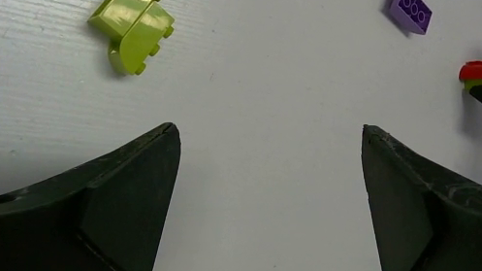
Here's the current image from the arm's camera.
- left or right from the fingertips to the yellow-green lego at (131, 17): Left
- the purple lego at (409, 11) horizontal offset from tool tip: 6 in to the right
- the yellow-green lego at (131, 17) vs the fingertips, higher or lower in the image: Higher
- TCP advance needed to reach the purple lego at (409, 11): 10 in
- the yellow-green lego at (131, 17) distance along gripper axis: 4 in
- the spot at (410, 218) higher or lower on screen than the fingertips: Lower
